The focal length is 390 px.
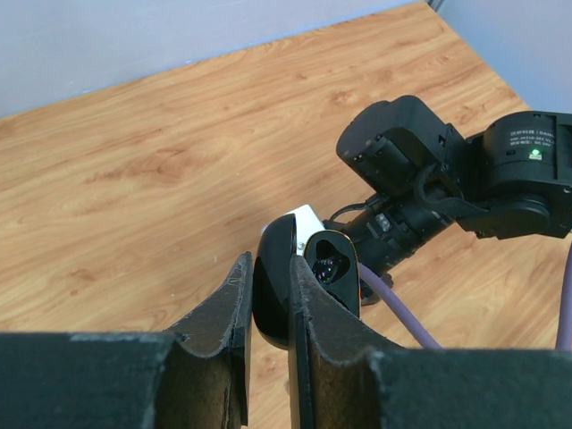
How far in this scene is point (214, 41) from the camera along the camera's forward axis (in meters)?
0.583

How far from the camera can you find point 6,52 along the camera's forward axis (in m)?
0.415

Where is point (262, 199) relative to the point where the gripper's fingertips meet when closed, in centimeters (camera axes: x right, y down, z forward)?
(-2.6, -3.8, 36.5)

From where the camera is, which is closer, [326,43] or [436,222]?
[436,222]

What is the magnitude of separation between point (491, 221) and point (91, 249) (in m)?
0.398

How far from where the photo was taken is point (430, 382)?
3.2cm

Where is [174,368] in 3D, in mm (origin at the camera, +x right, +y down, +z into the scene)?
(-11, 15, 37)

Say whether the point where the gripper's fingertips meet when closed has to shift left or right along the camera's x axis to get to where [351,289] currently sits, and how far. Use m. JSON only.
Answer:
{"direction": "right", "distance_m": 0.032}

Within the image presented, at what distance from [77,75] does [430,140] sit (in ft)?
1.470

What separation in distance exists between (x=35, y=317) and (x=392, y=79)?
640mm

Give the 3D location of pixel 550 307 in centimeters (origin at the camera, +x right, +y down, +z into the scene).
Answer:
(37.4, 13.1, 55.0)

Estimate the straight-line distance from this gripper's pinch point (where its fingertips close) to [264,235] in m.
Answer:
0.011

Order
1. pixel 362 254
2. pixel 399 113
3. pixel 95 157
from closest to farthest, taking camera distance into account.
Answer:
pixel 399 113, pixel 362 254, pixel 95 157

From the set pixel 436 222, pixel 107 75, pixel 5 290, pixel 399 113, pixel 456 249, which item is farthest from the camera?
pixel 456 249

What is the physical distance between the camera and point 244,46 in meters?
0.631

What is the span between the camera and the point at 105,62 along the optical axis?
0.500 meters

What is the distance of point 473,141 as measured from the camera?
30.7 centimetres

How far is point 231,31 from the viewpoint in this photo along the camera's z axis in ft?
1.927

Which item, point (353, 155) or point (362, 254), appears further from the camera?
point (362, 254)

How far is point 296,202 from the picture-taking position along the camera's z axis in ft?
1.725

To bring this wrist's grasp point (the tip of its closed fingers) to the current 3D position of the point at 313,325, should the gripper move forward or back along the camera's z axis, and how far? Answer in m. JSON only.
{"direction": "back", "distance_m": 0.066}

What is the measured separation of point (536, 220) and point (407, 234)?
3.72 inches

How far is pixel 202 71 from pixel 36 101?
0.759ft

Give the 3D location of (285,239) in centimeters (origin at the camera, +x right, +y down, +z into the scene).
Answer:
(0.0, 1.0, 14.7)

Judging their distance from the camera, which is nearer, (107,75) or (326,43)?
(107,75)

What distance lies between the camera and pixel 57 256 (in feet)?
1.368

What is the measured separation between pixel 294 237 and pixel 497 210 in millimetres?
180
